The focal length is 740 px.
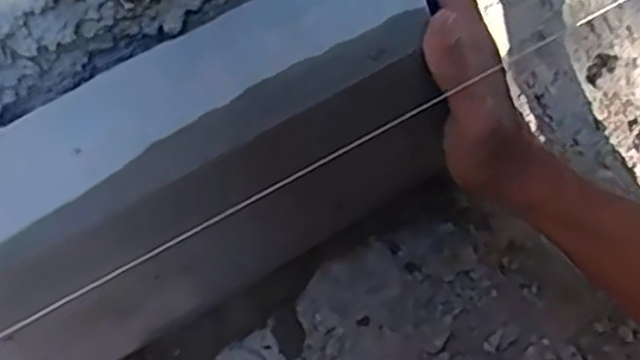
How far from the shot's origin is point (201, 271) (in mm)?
459

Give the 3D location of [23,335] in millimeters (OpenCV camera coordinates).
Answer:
(-156, 81, 389)

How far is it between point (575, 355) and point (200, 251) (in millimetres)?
306

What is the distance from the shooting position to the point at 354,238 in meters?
0.58

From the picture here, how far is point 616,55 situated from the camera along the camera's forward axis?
0.67 m

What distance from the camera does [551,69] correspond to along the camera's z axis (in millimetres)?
654

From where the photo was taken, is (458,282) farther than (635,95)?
No

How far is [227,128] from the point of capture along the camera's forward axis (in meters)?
0.36

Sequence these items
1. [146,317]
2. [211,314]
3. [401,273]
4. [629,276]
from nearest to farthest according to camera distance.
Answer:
[629,276]
[146,317]
[211,314]
[401,273]

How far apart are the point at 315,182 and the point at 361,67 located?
13.8 centimetres

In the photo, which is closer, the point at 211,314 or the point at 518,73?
the point at 211,314

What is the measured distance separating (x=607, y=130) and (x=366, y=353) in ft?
0.97

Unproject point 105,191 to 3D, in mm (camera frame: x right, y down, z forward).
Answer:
(-103, 5, 350)

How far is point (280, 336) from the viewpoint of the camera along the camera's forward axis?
570 mm

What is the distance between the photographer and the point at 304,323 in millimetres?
577

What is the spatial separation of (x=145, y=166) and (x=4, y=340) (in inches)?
4.84

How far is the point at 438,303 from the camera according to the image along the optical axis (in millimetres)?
596

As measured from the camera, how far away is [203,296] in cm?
47.7

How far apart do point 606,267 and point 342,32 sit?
0.19 m

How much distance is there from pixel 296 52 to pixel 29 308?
18.6 cm

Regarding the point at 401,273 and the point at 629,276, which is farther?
the point at 401,273

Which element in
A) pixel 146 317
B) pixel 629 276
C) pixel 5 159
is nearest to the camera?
pixel 5 159

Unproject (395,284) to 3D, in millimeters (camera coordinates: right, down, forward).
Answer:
(59, 81, 594)
